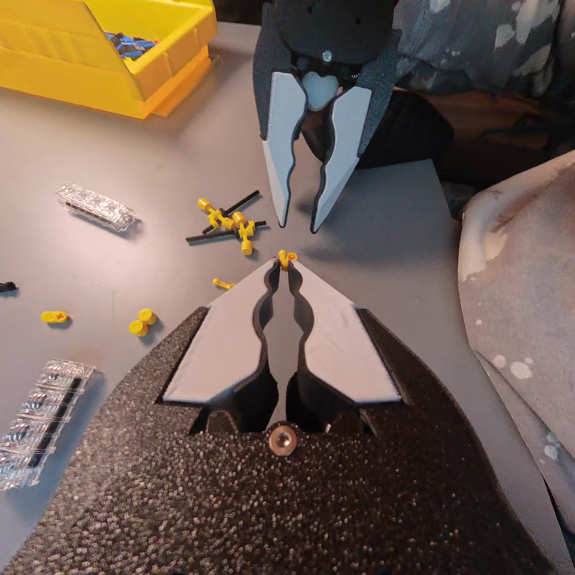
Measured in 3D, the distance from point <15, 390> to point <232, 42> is 0.559 m.
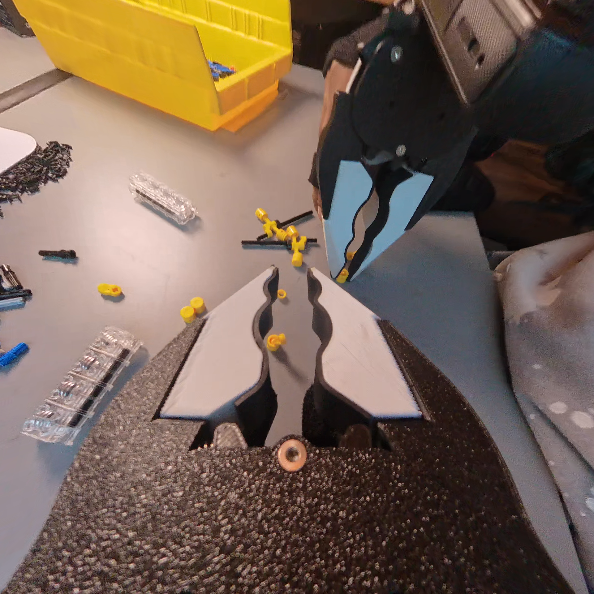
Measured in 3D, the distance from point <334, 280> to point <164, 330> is 0.148 m.
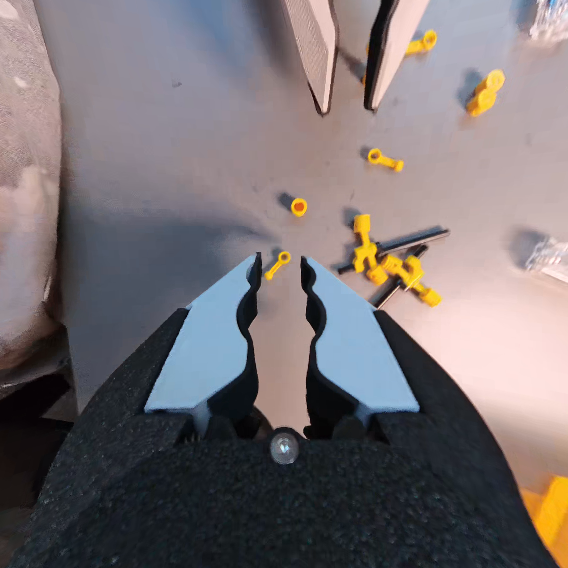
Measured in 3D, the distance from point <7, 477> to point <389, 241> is 0.400 m.
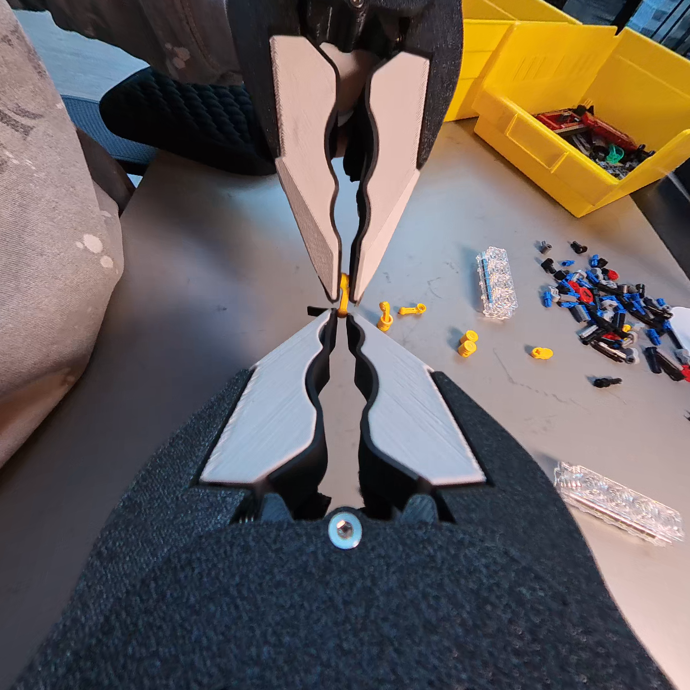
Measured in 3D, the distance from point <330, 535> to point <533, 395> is 0.222 m.
